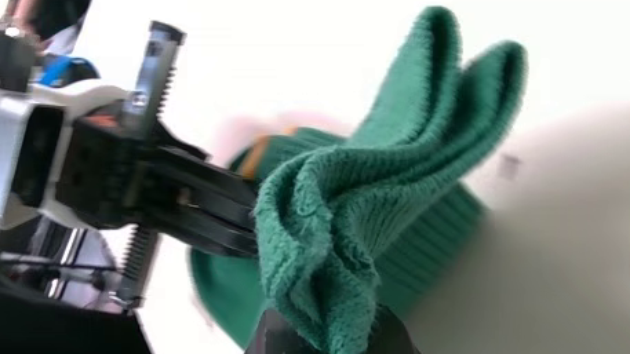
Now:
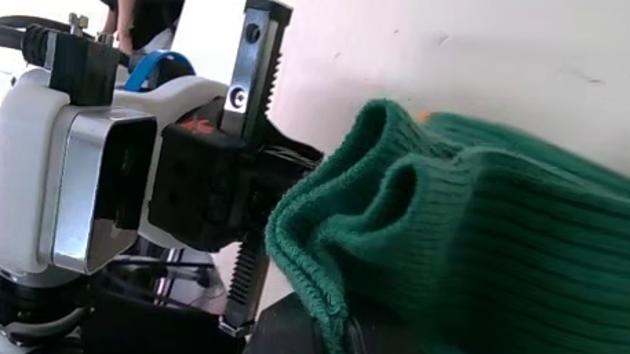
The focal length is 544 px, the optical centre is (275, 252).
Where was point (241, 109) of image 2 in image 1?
[141, 110]
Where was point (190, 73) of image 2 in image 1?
[96, 77]
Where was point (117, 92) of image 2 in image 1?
[32, 85]
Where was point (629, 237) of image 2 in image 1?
[423, 227]
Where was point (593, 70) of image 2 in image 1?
hidden
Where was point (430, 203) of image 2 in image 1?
moved
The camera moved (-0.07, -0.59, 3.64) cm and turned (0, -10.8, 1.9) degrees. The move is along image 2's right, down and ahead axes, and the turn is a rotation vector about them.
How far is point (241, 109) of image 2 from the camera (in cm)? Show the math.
Same point in image 1: (141, 110)
Lens distortion: small
With the camera's turn undone = (141, 110) rotated by (0, 10.8, -1.9) degrees = (242, 117)
Shift in y = 117 - 109 = 8 px, too small to triangulate
Estimated depth ≈ 18.0 cm
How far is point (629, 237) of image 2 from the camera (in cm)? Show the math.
Same point in image 1: (423, 227)
Lens distortion: small
With the camera's turn undone = (423, 227) rotated by (0, 10.8, -1.9) degrees = (540, 218)
Shift in x = 540 - 629 = -89 px
Pixels from centre = 540 - 275 = 265 px
Depth = (focal length * move right - pixels from centre * move ahead) / shift = (544 * (-0.07) - 265 * 3.64) / (-89) = (-38.08 - 964.6) / (-89) = -1002.68 / (-89) = 11.3 cm
